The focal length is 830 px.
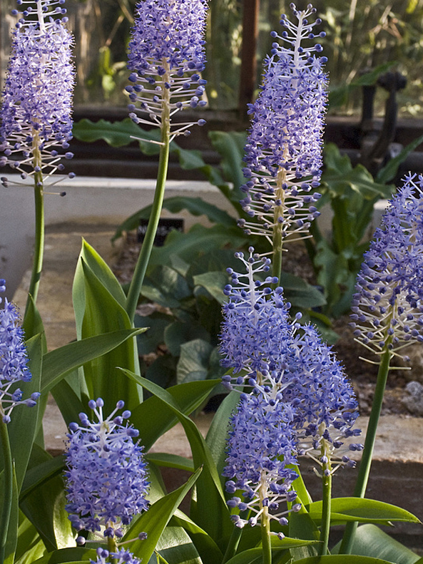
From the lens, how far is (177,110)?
1.07m

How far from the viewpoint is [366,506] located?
1098 millimetres

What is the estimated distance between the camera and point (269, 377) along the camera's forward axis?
766 mm

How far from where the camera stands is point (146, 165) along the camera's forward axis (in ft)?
10.5

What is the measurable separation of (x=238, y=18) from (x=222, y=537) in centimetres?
244

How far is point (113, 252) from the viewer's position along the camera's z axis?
9.24 ft

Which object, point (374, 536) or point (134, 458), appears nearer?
point (134, 458)

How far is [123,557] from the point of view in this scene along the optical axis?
617 millimetres

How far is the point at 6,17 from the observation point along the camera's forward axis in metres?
3.20

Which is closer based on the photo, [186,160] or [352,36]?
[186,160]

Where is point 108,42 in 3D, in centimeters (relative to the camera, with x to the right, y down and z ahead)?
(-40, -93, 323)

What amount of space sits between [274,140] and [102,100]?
2.42m

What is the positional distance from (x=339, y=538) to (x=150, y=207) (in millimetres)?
1326

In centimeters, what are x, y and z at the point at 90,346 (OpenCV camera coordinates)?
(-16, 8, 108)

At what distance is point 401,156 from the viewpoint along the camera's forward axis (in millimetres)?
2572

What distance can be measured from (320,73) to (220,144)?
4.98 ft

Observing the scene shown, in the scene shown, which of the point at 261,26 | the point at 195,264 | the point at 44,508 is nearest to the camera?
the point at 44,508

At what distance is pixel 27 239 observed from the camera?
2.93 meters

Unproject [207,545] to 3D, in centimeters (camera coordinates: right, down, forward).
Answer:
(0, 37, 115)

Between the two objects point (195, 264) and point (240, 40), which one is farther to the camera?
point (240, 40)

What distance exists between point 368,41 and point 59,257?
156 cm

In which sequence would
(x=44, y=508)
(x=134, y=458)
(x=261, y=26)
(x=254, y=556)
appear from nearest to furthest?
(x=134, y=458) < (x=254, y=556) < (x=44, y=508) < (x=261, y=26)

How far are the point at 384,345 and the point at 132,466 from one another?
0.40 meters
